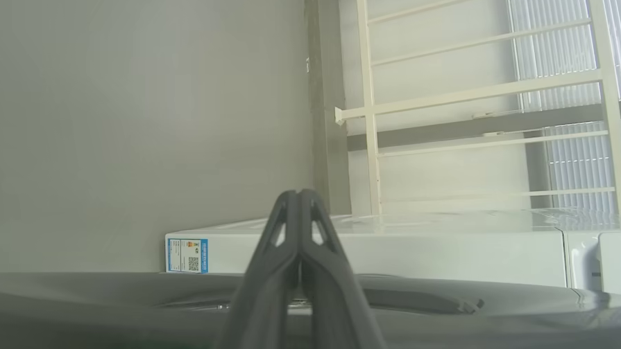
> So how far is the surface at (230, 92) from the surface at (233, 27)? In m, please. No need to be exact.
0.19 m
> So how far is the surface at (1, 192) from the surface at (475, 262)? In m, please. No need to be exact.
0.63 m
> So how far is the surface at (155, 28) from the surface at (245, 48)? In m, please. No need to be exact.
0.30 m
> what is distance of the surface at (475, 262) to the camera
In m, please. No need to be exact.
0.42 m
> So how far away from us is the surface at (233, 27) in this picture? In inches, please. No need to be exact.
36 in
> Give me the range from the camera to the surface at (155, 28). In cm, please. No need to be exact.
68 cm
